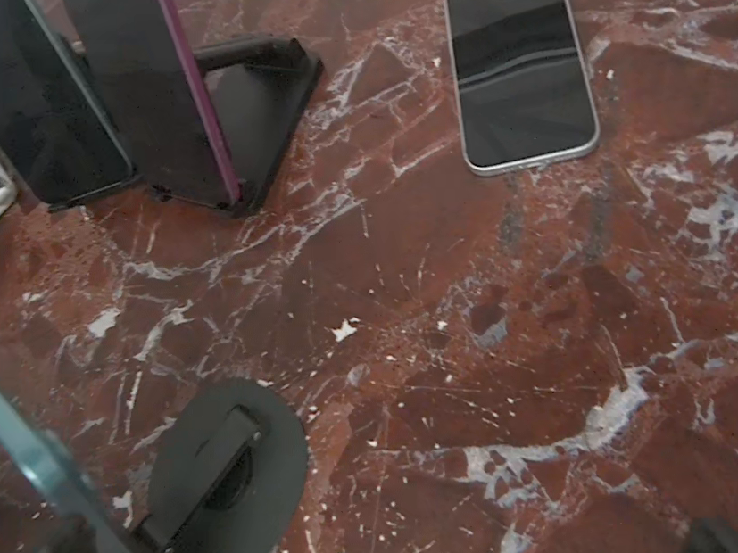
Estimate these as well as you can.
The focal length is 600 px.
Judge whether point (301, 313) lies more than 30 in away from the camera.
No.

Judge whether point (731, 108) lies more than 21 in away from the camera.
No.

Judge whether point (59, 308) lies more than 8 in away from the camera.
Yes.

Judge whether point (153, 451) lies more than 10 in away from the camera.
Yes.

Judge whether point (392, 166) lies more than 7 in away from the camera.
Yes.

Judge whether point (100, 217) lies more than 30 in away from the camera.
No.

